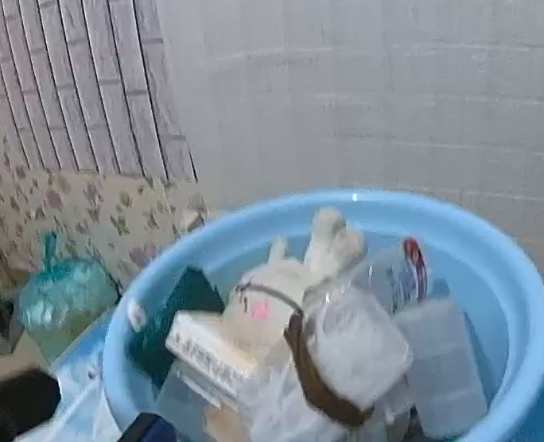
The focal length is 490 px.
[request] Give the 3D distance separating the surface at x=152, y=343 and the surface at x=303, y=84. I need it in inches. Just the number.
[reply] 21.9
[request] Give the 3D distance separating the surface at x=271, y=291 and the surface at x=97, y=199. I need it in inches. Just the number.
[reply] 37.8
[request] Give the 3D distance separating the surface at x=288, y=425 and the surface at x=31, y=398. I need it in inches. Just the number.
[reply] 4.0
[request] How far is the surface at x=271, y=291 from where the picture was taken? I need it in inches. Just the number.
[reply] 11.5
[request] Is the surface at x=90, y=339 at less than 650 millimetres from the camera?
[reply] Yes.
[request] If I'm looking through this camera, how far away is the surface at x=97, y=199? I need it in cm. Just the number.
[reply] 114.3
